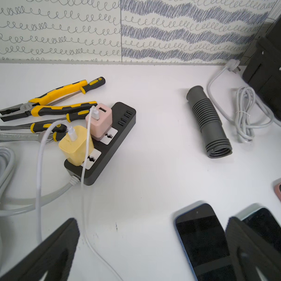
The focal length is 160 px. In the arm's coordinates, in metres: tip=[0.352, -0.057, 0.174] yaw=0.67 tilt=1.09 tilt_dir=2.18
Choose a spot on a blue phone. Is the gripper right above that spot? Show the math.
Blue phone: at (201, 238)
Going straight down, the gripper lands at: (140, 243)
Gap right in the image ≈ 0.092 m
Gap up in the image ≈ 0.006 m
Image right, in the arm's axes = (cos(yaw), sin(yaw)) = (cos(0.67), sin(0.67)) = (0.784, 0.621)
Image up, in the arm's axes = (-sin(yaw), cos(yaw)) = (-0.621, 0.784)
Move = gap right × image right + gap up × image up = 0.092 × (0.784, 0.621) + 0.006 × (-0.621, 0.784) = (0.068, 0.062) m
Goal = tip + move = (0.352, -0.057) + (0.068, 0.062) = (0.420, 0.005) m
Length of the move = √(0.068² + 0.062²) = 0.092 m
Lined up (within 0.02 m)? 0.092 ≥ 0.02, so no
